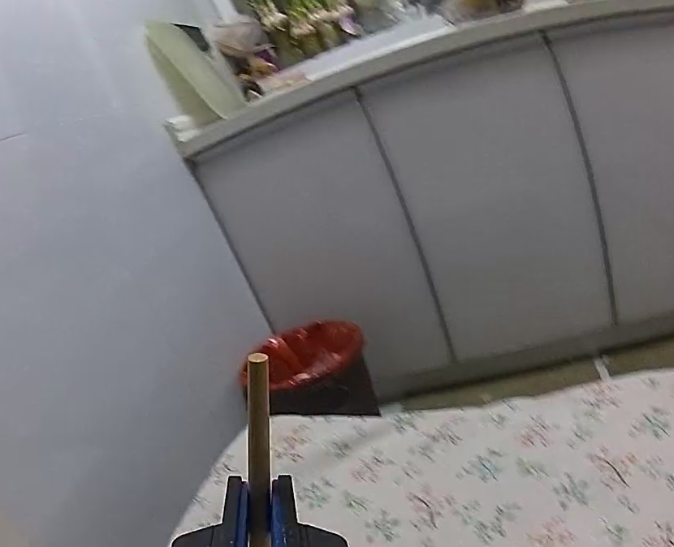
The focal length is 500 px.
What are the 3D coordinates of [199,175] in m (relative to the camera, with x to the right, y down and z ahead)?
(-0.297, -0.224, 1.075)

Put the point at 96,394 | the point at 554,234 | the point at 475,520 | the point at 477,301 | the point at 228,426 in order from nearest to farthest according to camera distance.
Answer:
the point at 475,520
the point at 96,394
the point at 228,426
the point at 554,234
the point at 477,301

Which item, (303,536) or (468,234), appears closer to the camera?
(303,536)

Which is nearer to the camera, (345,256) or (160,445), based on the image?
(160,445)

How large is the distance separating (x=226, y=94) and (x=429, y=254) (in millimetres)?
651

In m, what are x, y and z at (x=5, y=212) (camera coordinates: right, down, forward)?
(-0.440, -0.104, 0.572)

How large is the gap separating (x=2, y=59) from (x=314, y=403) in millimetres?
817

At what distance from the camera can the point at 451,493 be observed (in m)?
0.479

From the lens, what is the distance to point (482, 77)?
897mm

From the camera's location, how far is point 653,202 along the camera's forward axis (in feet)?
2.980

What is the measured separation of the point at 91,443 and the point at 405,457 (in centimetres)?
41.8

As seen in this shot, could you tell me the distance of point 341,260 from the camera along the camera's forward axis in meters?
1.095

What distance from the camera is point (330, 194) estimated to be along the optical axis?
104.3 centimetres

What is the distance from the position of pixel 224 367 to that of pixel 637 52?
3.506 feet

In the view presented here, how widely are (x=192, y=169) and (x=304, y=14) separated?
727 millimetres

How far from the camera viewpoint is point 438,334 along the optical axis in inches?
43.96

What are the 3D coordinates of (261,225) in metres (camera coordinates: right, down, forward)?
(-0.164, -0.108, 1.098)

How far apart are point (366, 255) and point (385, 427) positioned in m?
0.519

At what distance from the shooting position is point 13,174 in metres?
0.600

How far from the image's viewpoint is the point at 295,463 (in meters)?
0.582

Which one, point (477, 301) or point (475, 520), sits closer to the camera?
point (475, 520)

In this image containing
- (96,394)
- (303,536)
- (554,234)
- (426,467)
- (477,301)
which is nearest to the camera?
(303,536)

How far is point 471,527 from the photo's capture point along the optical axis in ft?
1.403
